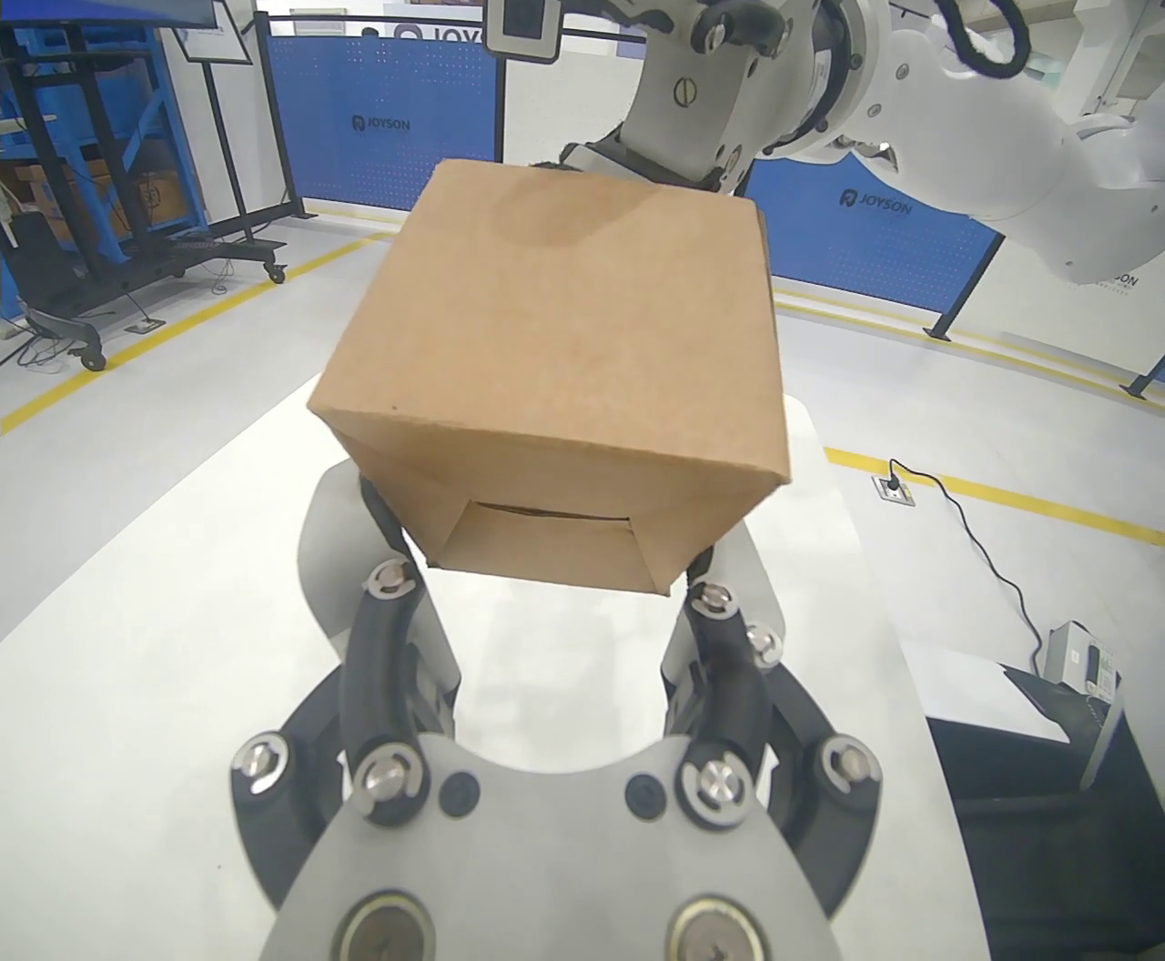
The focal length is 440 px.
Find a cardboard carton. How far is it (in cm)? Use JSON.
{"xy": [552, 379], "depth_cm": 7.7}
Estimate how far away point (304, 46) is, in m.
2.33
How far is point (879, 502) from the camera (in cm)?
143.3
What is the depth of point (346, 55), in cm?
232.6
